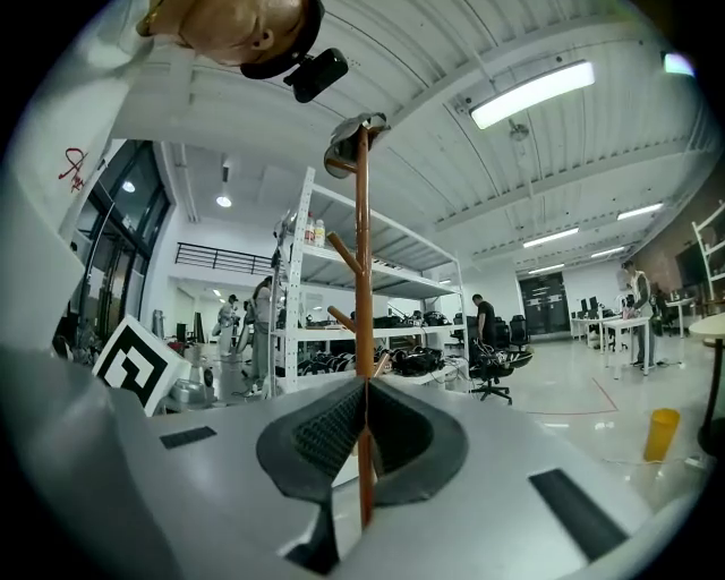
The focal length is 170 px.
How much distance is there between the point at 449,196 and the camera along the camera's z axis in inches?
88.75

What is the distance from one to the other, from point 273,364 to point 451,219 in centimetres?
328.8

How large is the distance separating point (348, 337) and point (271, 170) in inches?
167.52

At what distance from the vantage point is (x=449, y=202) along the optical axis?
93.44 inches

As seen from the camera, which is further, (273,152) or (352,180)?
(352,180)

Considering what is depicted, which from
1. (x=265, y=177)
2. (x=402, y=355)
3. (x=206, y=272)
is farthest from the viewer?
(x=206, y=272)

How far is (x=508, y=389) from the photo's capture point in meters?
1.73

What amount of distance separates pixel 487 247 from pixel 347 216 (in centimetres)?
427.8

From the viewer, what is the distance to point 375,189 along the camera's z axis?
7.195ft

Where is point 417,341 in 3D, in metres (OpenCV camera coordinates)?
(1.739, 1.646, 5.479)

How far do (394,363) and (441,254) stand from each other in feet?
4.32

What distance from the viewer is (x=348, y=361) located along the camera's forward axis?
1704mm

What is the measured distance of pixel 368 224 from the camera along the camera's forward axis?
33.0 centimetres

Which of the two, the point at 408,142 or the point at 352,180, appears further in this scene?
the point at 352,180

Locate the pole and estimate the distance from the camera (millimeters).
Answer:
(364, 259), 308 millimeters

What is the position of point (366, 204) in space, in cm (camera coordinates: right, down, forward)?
(0.2, -18.7, 34.0)

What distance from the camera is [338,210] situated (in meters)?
1.11

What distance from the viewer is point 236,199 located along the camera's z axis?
402.0 centimetres
